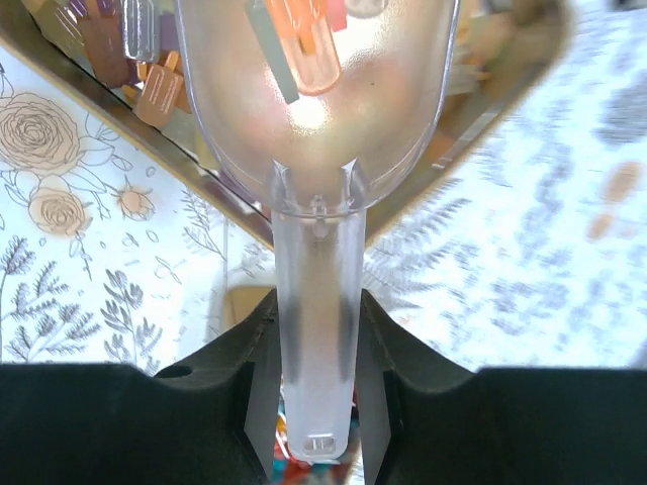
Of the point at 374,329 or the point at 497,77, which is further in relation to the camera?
the point at 497,77

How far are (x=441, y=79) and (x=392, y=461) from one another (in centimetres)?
7.7

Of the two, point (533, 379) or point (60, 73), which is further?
point (60, 73)

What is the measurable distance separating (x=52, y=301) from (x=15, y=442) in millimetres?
248

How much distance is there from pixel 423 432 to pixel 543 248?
333 millimetres

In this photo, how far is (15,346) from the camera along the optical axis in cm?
24.2

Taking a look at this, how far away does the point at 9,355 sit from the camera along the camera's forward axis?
243 mm

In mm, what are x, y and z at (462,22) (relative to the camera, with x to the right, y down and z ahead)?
(79, -128, 224)

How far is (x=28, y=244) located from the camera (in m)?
0.22

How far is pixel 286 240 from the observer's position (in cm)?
10.1

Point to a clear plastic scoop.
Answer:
(318, 92)

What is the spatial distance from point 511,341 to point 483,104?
259 millimetres

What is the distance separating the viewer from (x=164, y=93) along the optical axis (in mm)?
185

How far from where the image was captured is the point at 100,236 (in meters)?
0.23

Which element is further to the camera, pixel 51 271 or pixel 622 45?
pixel 622 45

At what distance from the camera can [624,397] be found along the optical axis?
0.03m

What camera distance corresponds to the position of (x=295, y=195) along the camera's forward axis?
0.09 meters

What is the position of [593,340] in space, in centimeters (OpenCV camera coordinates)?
(29.6, 10.2, 43.0)
